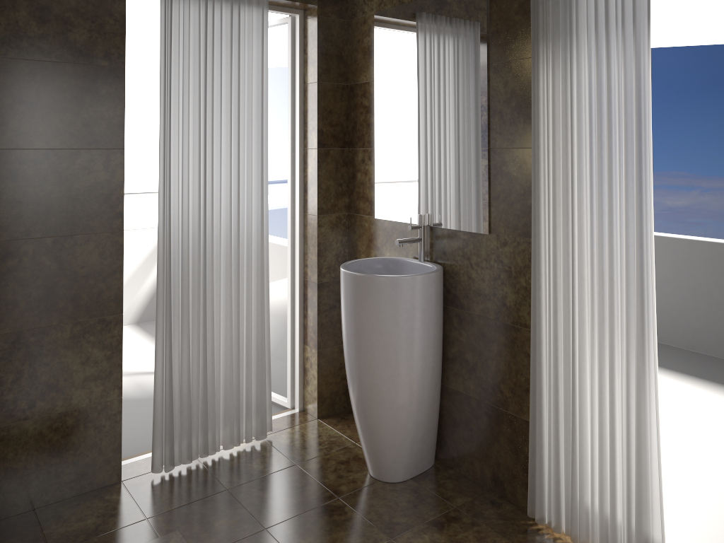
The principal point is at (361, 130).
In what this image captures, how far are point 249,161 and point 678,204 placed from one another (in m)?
14.6

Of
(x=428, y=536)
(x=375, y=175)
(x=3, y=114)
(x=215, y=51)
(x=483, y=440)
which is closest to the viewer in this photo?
(x=428, y=536)

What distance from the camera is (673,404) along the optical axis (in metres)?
3.46

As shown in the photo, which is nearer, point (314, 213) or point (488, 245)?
point (488, 245)

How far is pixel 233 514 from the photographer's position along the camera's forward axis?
2.38 meters

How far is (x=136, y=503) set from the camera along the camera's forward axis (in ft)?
8.08

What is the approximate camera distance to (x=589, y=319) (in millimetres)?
2189

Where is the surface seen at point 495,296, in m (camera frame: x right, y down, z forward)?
(0.56, 0.69, 2.54)

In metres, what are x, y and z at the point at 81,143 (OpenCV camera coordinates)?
(-1.17, 0.05, 2.56)

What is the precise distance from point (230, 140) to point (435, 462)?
69.1 inches

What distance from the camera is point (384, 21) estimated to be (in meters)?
3.14

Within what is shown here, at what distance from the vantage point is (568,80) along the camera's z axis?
2.25 meters

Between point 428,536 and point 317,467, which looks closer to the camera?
point 428,536

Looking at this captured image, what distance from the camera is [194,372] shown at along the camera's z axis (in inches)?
109

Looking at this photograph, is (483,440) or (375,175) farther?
(375,175)

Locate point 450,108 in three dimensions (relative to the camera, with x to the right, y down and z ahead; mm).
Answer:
(400, -101, 2752)

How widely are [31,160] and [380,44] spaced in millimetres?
1687

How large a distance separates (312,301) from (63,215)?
1.36m

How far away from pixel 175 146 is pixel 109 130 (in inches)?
11.4

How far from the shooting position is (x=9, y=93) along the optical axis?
2404mm

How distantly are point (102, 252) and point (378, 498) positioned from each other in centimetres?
153

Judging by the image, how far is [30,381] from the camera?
242 centimetres

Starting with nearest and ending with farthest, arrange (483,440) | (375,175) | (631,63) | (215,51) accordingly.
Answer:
(631,63) → (483,440) → (215,51) → (375,175)
